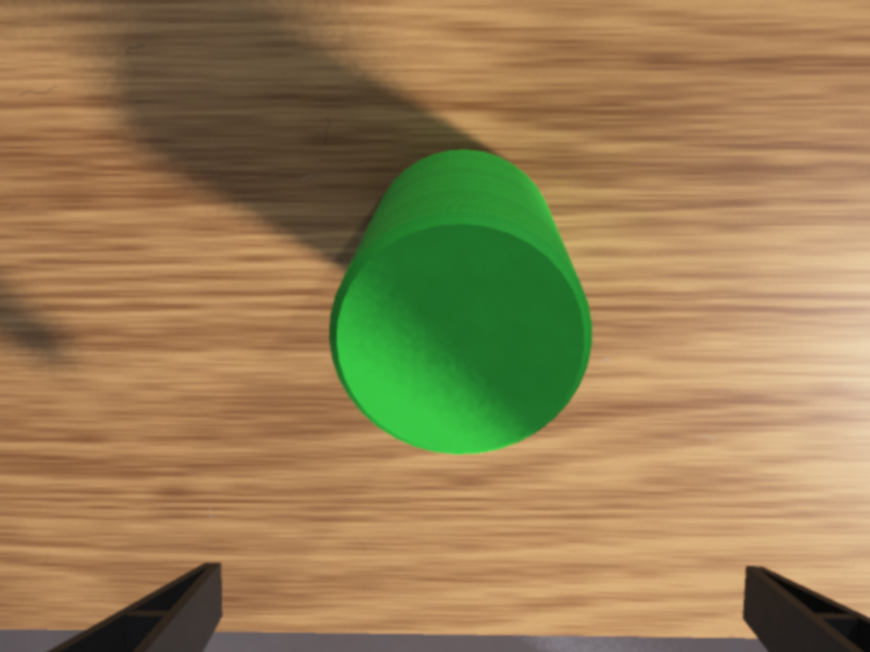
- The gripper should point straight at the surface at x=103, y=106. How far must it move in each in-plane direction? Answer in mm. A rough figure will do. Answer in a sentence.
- The move is 75mm to the left and 92mm up.
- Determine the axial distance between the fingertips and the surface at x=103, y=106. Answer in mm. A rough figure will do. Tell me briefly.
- 23mm or so.
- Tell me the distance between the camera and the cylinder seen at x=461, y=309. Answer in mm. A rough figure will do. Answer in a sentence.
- Its depth is about 104mm.
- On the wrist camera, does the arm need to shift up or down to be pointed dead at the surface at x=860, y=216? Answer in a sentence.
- Shift up, then it points at the surface at x=860, y=216.
